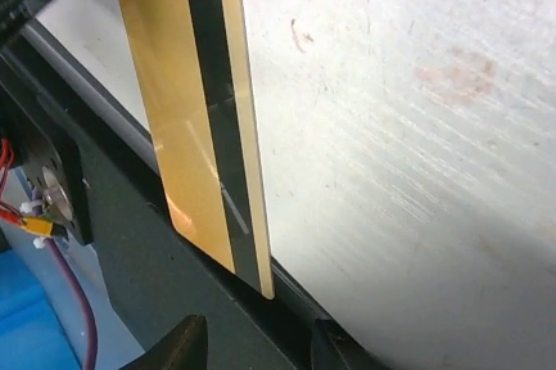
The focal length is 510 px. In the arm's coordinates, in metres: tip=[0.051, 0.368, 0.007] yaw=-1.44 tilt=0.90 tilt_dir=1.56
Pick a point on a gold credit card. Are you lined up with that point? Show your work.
Gold credit card: at (179, 1)
Spot straight below the gripper: (282, 312)
Offset right in the picture ≈ -0.031 m
Offset up in the picture ≈ 0.082 m
Picture right, in the arm's axes = (cos(yaw), sin(yaw)) = (cos(-1.44), sin(-1.44)) = (0.130, -0.991)
Picture up, in the arm's axes = (-sin(yaw), cos(yaw)) = (0.991, 0.130)
Move = offset right * picture right + offset up * picture up = -0.031 * (0.130, -0.991) + 0.082 * (0.991, 0.130) = (0.077, 0.041) m
Goal = tip + move = (0.051, 0.368) + (0.077, 0.041) = (0.128, 0.409) m
Length of the move = sqrt(0.077^2 + 0.041^2) = 0.087 m
Lined up (within 0.02 m)? 0.087 >= 0.02, so no
